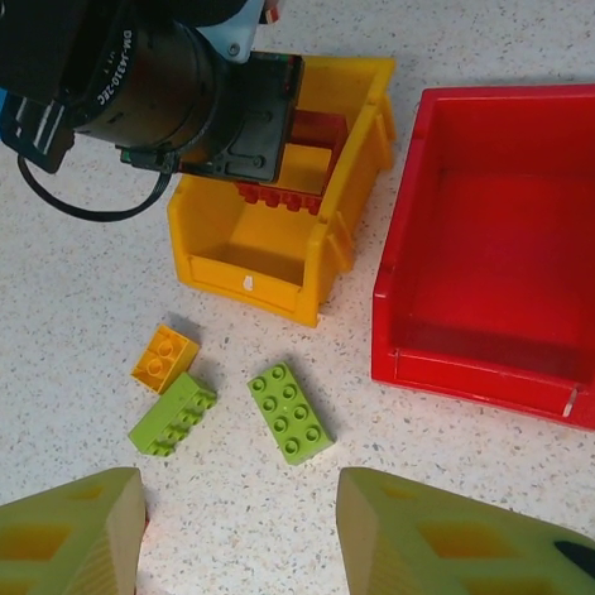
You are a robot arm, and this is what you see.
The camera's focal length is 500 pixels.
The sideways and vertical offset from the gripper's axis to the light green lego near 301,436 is 43 mm right and 146 mm down.
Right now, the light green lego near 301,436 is 240 mm from the gripper tips.
